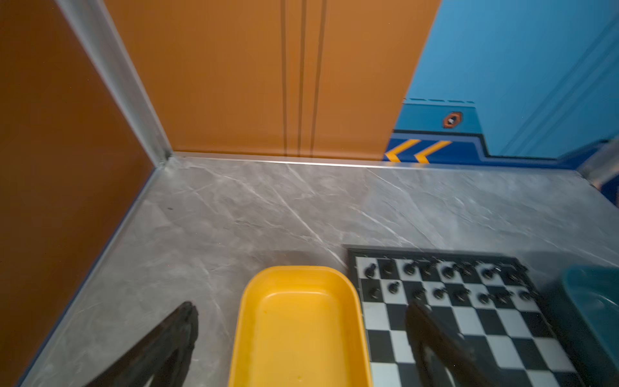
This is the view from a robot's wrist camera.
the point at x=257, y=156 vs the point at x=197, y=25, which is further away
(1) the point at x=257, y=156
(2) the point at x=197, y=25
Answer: 1
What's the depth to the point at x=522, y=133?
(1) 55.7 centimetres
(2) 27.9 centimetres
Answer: 1
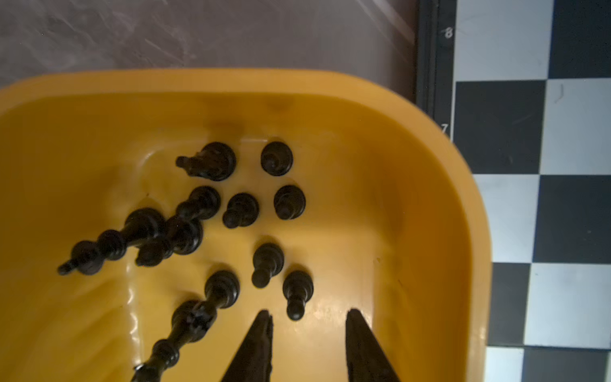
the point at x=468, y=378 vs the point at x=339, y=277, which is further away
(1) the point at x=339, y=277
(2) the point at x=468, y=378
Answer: 1
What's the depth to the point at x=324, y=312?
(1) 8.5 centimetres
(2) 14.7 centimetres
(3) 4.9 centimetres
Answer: 2
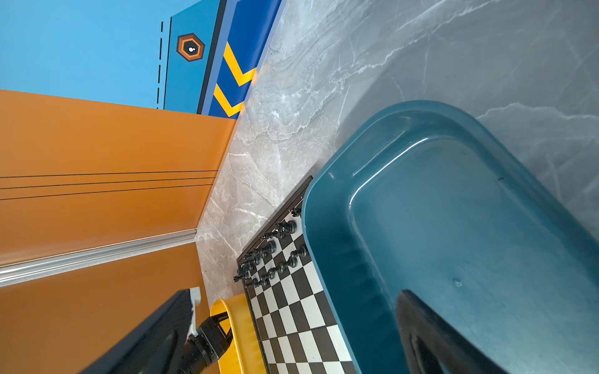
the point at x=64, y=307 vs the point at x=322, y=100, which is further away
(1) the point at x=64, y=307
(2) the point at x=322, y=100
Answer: 1
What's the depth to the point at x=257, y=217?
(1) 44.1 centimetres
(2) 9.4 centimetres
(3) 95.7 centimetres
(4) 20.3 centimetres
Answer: 1
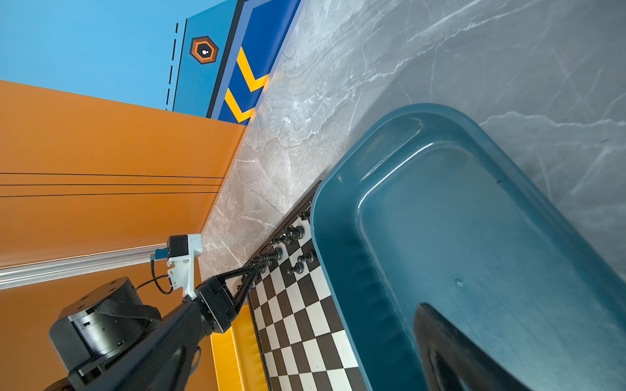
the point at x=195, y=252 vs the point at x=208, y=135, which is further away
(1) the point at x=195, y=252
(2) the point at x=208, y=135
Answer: 2
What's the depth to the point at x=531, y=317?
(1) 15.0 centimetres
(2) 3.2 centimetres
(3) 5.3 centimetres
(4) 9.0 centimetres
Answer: 1
